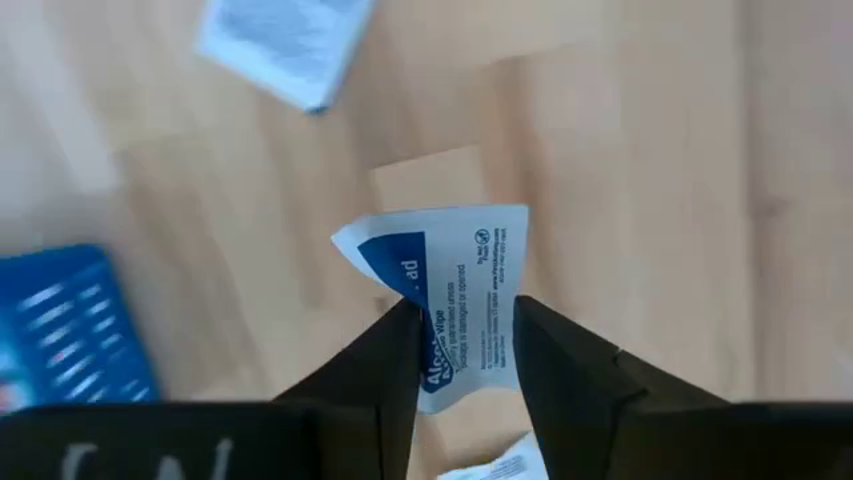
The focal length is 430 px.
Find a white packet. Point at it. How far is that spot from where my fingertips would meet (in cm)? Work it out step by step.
Where the fingertips would meet: at (469, 319), depth ~ 11.0 cm
White packet: at (443, 254), depth ~ 10.1 cm
Forward = object depth - fingertip depth = 10.1 - 11.0 = -0.9 cm
Right of the fingertips ~ -0.7 cm
Down from the fingertips ~ -1.7 cm
Straight-line distance = sqrt(forward**2 + right**2 + down**2) = sqrt((-0.9)**2 + (-0.7)**2 + (-1.7)**2) = 2.0 cm
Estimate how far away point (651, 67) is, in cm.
14.6
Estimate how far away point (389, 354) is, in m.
0.073
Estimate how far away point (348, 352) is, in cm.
7.3
